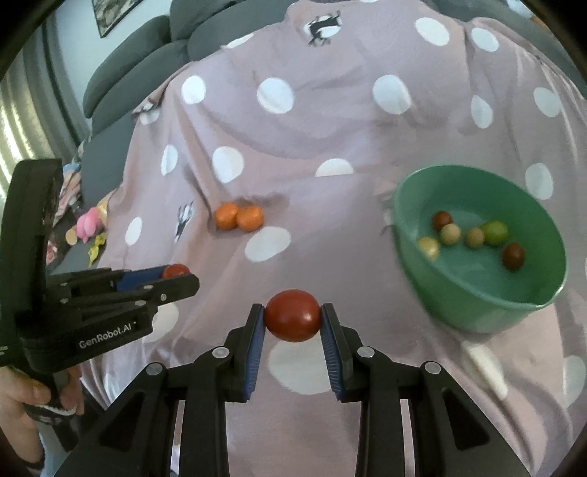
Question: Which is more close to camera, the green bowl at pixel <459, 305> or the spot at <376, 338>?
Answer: The green bowl at pixel <459, 305> is nearer.

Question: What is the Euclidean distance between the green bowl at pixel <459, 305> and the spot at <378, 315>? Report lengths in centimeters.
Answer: Just about 6.8 cm.

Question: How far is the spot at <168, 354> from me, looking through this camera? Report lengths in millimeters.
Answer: Estimated at 186 mm.

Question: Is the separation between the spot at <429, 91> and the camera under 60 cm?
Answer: Yep

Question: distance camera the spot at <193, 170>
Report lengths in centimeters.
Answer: Close to 37.5 cm.

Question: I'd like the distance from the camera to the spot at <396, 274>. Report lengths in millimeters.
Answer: 184 mm from the camera.

